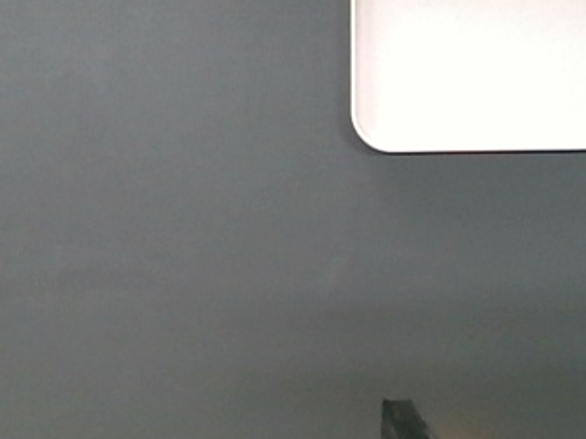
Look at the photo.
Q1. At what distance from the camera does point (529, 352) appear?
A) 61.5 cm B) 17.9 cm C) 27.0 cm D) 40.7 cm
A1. A

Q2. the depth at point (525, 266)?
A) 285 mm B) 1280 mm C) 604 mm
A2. C

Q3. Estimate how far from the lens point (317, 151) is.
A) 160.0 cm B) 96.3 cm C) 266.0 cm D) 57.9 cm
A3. D

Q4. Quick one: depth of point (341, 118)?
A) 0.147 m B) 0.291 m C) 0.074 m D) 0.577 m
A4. D

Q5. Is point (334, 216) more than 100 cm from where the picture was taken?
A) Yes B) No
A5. B

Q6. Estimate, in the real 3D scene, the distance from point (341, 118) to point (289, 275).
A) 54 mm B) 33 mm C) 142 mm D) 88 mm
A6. C

